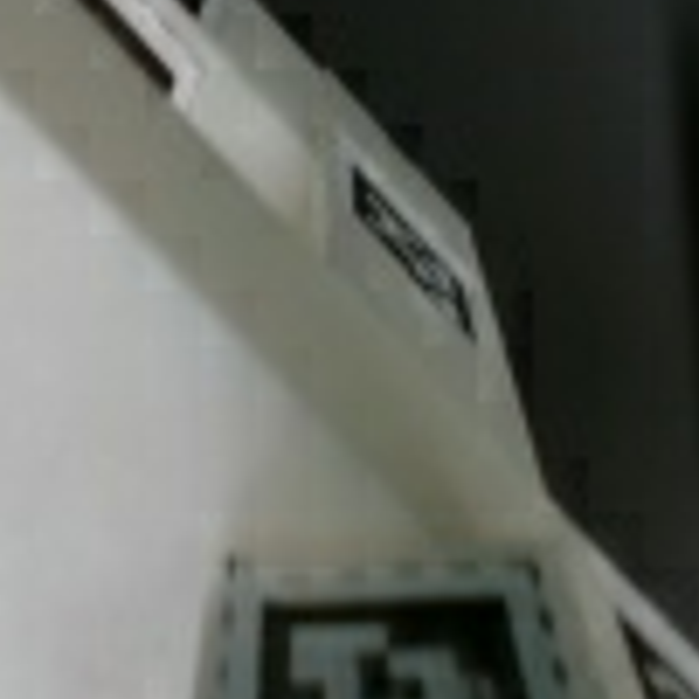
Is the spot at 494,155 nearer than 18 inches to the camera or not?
Yes.
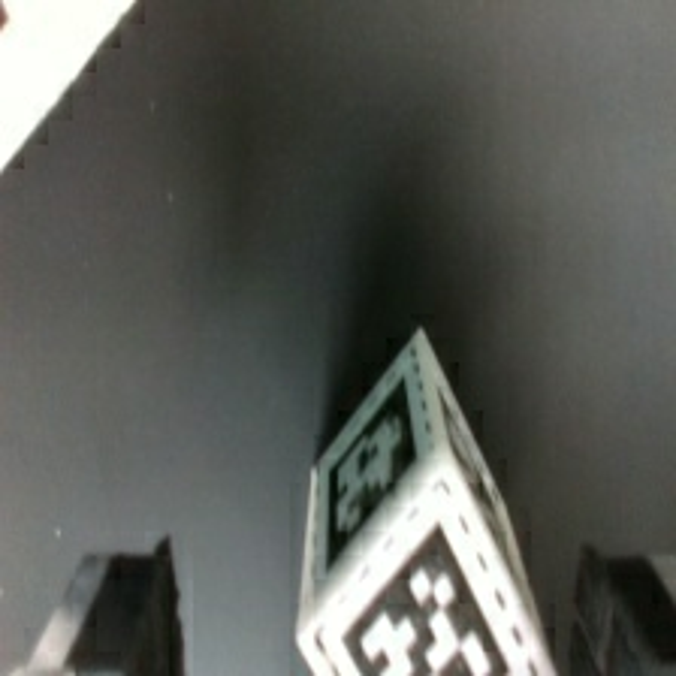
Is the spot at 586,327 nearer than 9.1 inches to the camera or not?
Yes.
